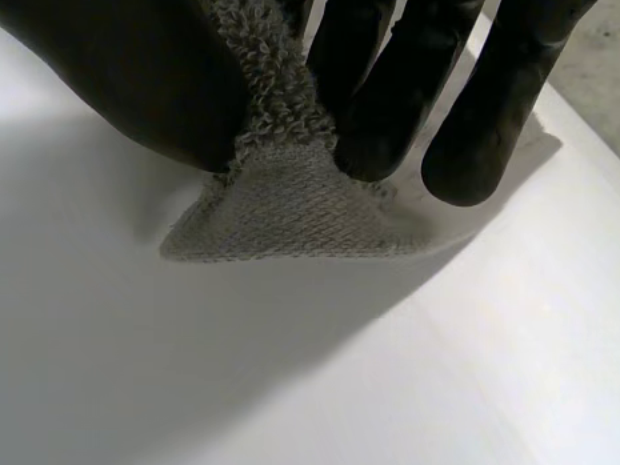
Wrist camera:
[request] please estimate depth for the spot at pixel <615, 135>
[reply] The camera is 0.605 meters from the spot at pixel <615, 135>.
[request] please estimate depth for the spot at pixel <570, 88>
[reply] The camera is 0.619 meters from the spot at pixel <570, 88>.
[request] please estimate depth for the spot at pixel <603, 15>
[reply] The camera is 0.582 meters from the spot at pixel <603, 15>.
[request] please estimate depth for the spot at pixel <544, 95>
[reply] The camera is 0.591 meters from the spot at pixel <544, 95>.
